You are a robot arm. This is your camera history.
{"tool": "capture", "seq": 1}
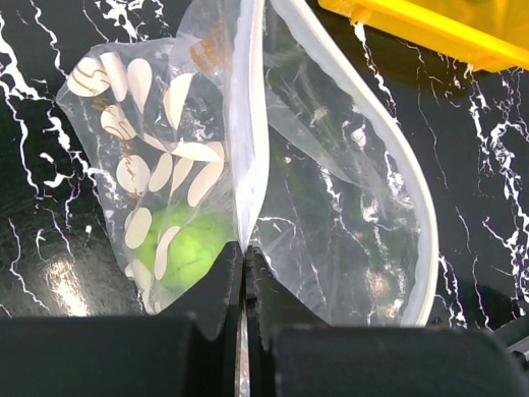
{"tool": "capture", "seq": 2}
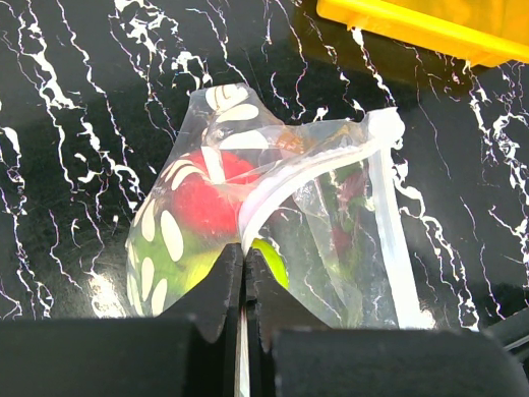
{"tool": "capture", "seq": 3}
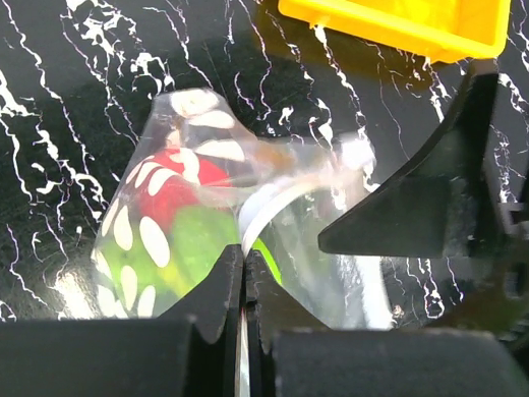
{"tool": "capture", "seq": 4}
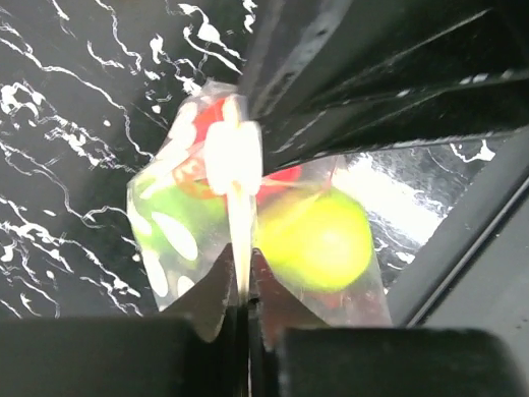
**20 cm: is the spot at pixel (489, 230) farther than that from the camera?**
yes

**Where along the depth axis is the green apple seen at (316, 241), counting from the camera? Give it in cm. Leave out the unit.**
23.6

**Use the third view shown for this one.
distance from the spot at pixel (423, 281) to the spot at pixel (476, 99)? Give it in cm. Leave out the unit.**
33.3

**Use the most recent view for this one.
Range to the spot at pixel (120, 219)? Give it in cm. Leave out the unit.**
36.0

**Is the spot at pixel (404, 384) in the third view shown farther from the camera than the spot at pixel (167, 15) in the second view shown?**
no

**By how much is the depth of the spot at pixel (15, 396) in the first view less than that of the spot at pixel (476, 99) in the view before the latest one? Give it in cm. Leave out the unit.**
13.7

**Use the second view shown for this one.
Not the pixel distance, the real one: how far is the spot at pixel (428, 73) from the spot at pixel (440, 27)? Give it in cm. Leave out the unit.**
7.0

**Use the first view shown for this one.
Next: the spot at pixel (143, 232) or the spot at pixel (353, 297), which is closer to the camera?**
spot at pixel (143, 232)

